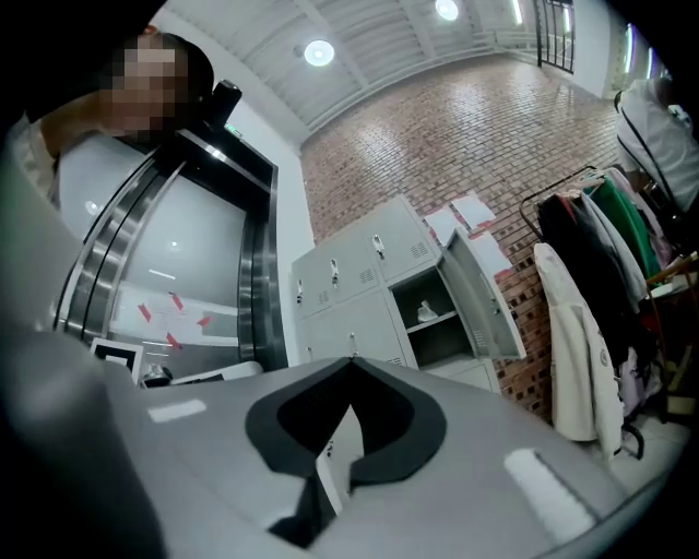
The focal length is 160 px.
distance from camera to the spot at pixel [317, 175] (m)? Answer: About 2.112 metres.
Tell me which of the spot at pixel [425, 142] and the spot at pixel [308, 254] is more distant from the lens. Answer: The spot at pixel [425, 142].
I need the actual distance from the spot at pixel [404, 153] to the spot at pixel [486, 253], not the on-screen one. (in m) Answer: About 1.324 metres.
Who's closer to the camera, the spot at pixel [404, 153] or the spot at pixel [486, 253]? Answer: The spot at pixel [486, 253].
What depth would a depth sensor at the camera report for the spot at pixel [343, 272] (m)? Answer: About 0.901 metres.
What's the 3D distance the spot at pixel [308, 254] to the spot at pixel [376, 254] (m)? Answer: About 0.493 metres.
